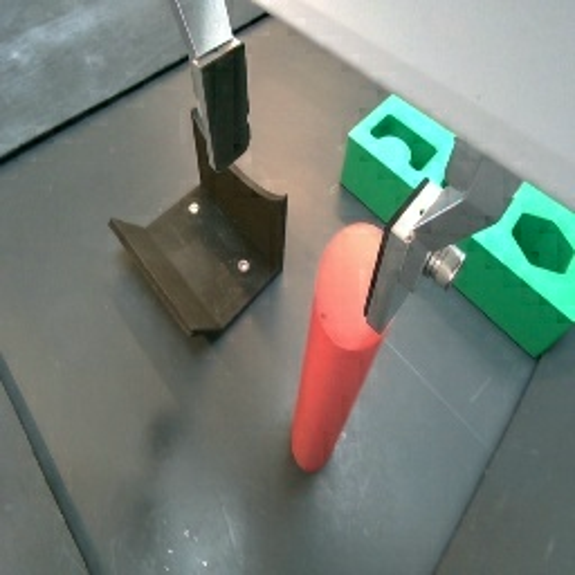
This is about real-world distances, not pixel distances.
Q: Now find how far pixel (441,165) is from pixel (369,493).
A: 0.239 metres.
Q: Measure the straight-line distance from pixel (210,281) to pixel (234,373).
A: 0.071 metres.
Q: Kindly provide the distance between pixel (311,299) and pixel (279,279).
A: 0.034 metres.
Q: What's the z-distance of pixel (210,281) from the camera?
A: 0.323 metres.
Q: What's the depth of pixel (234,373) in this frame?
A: 0.293 metres.
